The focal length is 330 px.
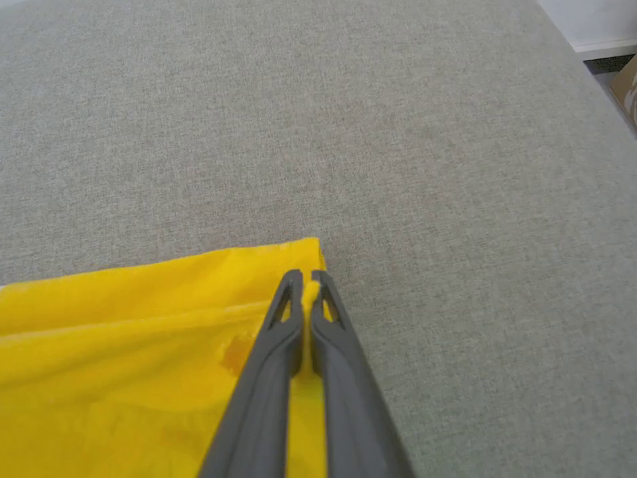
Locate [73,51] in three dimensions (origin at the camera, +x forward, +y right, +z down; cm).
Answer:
(21.5, -17.1, -13.1)

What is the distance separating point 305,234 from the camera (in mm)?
159

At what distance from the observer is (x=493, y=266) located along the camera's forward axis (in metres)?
0.157

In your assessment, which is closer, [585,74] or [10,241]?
[10,241]

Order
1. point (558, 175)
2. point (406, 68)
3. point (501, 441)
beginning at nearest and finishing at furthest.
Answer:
1. point (501, 441)
2. point (558, 175)
3. point (406, 68)

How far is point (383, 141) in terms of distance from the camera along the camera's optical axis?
17.9cm

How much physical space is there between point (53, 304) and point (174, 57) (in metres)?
0.164

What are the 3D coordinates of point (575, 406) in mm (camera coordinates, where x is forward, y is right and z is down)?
(141, 111, 73)

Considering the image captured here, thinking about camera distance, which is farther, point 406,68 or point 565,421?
point 406,68

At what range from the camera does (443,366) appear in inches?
5.62

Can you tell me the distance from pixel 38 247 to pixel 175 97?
111mm

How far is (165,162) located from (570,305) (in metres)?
0.215

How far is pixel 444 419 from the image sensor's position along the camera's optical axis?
0.137 metres

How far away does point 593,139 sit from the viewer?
0.618 feet

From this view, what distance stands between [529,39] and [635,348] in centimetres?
20.0

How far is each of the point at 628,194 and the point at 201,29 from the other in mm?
279

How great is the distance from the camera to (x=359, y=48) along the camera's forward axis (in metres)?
0.207

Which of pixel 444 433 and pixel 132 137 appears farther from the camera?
pixel 132 137

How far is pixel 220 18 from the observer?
22.1 centimetres

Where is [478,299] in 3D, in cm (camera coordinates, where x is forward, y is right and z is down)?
(15.1, 7.3, 2.8)

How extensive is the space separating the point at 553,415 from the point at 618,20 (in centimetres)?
73.3

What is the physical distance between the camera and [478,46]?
211 mm

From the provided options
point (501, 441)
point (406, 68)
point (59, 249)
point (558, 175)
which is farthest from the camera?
point (406, 68)
